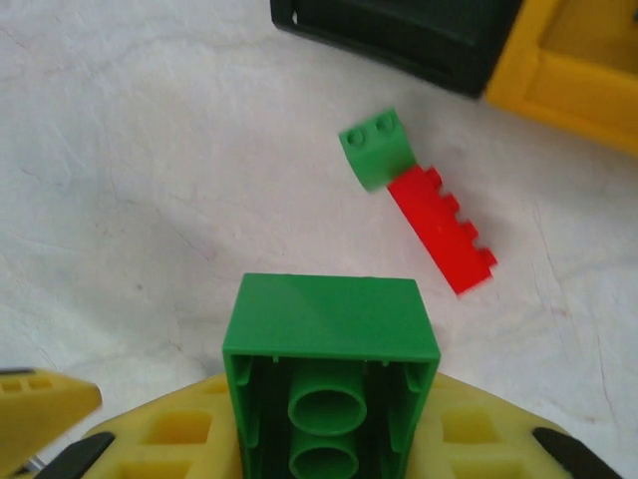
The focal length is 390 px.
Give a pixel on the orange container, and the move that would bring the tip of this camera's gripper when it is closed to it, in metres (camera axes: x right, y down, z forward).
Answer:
[578,70], offset (0.103, -0.103, 0.061)

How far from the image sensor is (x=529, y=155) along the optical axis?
0.202 m

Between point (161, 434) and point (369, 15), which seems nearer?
point (161, 434)

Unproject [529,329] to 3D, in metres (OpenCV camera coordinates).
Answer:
(0.112, 0.046, 0.203)

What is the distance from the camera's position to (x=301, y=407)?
72mm

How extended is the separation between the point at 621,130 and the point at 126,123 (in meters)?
0.297

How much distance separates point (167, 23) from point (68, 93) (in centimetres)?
10.2

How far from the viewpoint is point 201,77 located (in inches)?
10.43

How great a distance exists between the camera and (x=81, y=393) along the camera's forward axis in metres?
0.213

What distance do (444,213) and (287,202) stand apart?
0.325ft

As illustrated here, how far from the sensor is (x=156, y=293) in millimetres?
280

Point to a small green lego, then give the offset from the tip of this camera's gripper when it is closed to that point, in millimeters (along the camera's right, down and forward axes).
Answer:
[376,150], offset (30, -81, 106)

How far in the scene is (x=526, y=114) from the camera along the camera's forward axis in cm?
17.3

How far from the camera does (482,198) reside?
209 mm

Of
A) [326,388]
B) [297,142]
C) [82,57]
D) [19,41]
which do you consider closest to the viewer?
[326,388]

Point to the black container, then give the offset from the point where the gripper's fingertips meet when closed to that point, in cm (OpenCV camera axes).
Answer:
[399, 35], offset (3.8, -13.2, 9.0)

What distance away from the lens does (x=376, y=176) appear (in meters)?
0.212

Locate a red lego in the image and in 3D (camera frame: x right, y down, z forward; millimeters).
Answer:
(444, 230), at (62, -5, 186)

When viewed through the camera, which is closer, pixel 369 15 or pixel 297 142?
pixel 369 15

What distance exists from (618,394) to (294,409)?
0.201 meters

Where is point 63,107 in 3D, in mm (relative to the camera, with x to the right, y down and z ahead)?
(-198, -105, 306)
